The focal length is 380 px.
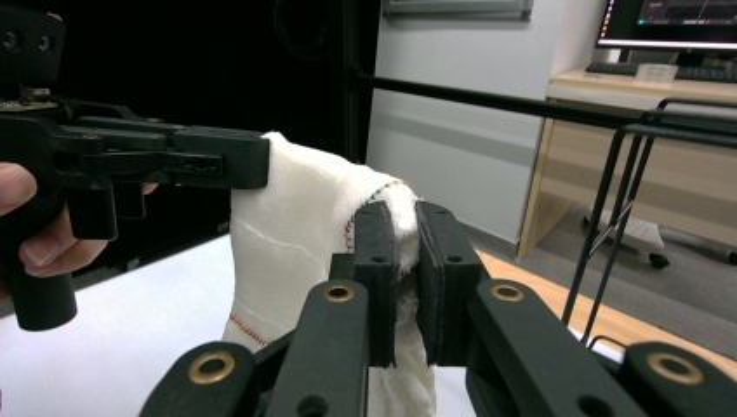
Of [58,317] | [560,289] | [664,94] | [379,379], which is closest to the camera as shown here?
[379,379]

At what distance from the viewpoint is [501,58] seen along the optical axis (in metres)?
1.367

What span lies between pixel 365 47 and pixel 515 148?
697 mm

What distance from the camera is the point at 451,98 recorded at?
1.231 metres

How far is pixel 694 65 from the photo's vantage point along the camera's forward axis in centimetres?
140.2

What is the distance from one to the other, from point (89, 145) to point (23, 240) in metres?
0.069

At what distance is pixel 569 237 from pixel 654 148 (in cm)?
69.2

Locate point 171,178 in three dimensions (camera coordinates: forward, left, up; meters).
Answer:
(0.165, 0.086, 0.013)

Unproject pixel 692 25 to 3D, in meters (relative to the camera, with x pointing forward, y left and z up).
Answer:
(1.300, -1.123, 0.633)

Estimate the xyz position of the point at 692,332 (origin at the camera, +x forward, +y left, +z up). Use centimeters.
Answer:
(123.2, -106.7, -41.0)

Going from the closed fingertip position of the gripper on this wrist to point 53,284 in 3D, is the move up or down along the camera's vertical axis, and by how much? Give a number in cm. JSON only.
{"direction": "down", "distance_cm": 3.1}

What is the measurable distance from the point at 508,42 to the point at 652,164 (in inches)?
24.41

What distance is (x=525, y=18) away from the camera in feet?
4.152

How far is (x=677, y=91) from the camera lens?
3.520 ft

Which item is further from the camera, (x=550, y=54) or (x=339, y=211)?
(x=550, y=54)

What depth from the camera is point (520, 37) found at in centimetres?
129.7

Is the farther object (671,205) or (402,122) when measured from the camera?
(402,122)

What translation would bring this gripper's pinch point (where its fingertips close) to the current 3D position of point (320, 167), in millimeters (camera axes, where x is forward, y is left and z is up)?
(44, 28, 23)

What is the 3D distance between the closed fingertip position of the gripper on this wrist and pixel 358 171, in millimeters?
39

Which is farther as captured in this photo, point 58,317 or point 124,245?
point 124,245

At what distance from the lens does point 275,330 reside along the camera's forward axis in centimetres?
17.5

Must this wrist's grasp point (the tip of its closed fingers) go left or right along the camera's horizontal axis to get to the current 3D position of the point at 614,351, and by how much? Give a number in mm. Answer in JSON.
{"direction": "right", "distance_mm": 254}

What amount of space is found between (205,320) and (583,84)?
130.3cm

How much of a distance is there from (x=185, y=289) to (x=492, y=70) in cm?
131.7

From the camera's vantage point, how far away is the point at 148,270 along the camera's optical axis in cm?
50.4

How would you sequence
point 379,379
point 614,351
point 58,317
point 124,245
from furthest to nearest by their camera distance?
point 124,245, point 614,351, point 58,317, point 379,379

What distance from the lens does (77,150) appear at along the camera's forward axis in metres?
0.138
